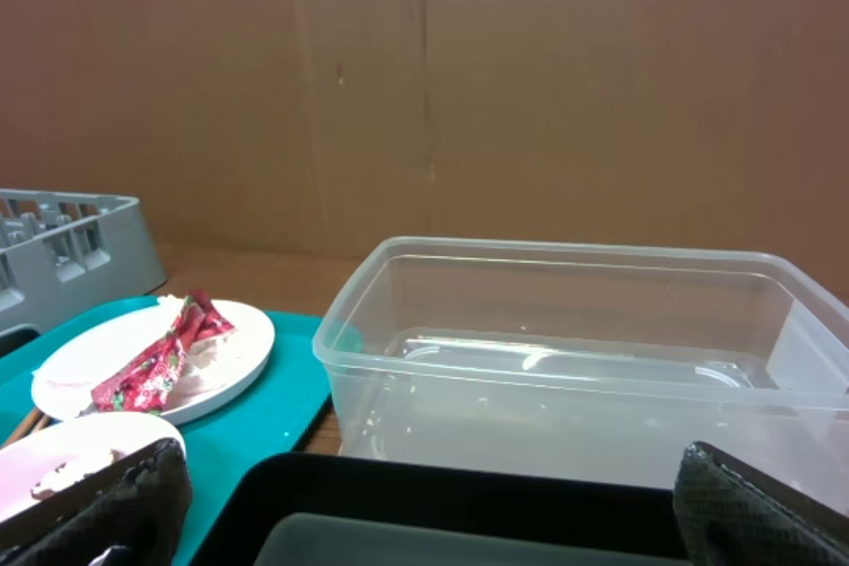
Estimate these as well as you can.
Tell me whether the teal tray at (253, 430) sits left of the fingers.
Yes.

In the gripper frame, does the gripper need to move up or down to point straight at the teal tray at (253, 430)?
Down.

